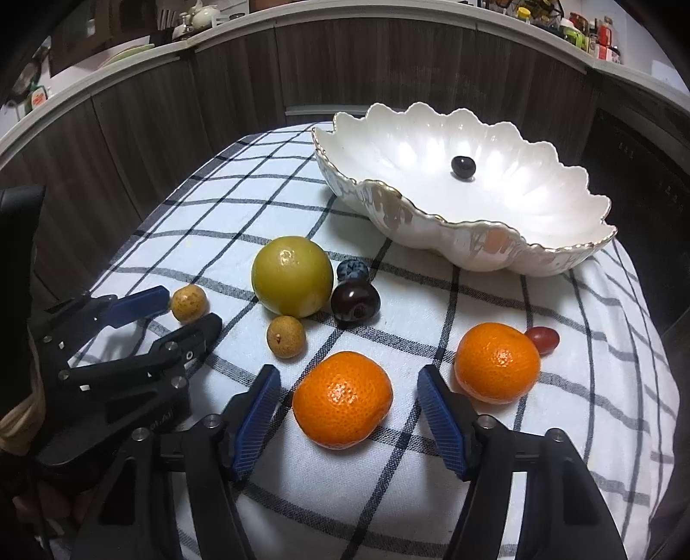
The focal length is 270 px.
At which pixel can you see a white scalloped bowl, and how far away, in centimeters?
[431, 232], 13.6 centimeters

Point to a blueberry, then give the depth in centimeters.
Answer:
(353, 271), 16.8 centimeters

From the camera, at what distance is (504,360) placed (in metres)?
0.103

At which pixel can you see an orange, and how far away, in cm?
(343, 399), 9.3 cm

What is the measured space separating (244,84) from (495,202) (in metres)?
0.903

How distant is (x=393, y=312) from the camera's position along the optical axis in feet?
0.535

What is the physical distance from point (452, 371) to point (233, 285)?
155mm

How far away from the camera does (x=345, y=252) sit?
0.647 ft

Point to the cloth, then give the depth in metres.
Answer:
[268, 180], 0.268 metres

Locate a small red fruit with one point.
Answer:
(542, 339)

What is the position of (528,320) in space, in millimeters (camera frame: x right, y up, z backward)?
(124, -16, -154)

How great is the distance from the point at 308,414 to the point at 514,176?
0.322 meters

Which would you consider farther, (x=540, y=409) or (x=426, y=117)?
(x=426, y=117)

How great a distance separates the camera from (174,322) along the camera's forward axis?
157mm

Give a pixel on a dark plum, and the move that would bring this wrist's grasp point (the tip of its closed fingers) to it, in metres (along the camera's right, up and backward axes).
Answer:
(355, 301), offset (0.003, 0.034, -0.017)

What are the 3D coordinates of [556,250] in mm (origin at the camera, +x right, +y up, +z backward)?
(111, 25, -110)

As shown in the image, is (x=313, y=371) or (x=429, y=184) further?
(x=429, y=184)

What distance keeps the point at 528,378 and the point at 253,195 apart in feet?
0.911

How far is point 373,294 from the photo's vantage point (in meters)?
0.149

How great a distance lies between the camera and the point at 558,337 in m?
0.131

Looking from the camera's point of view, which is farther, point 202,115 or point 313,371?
point 202,115

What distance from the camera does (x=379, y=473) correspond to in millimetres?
105

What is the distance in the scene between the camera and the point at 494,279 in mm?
177
